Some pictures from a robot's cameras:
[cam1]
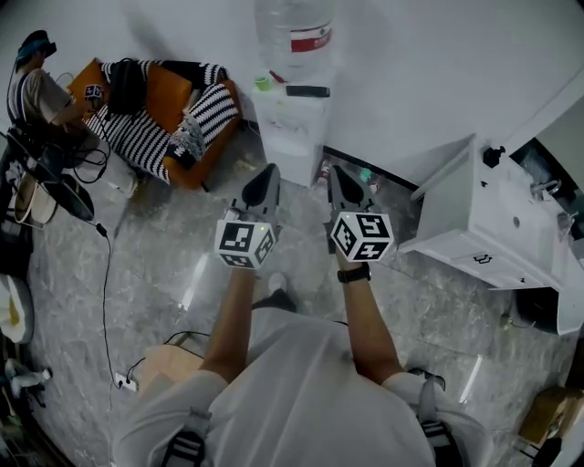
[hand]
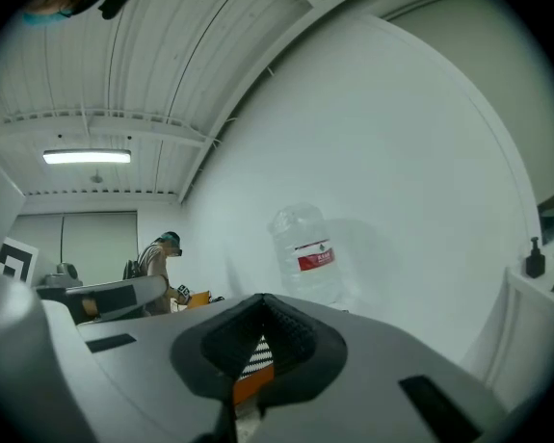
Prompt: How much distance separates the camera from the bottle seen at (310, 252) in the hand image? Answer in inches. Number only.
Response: 22.5

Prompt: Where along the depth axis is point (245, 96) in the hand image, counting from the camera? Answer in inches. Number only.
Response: 52.5

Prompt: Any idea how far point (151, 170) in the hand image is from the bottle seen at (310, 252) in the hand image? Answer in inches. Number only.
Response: 113.7

